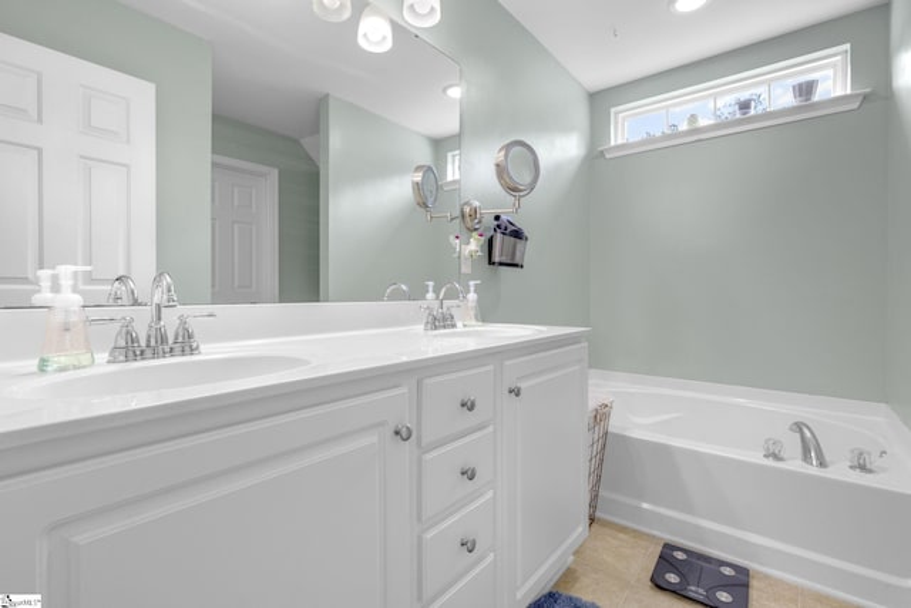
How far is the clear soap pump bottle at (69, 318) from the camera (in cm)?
77.2
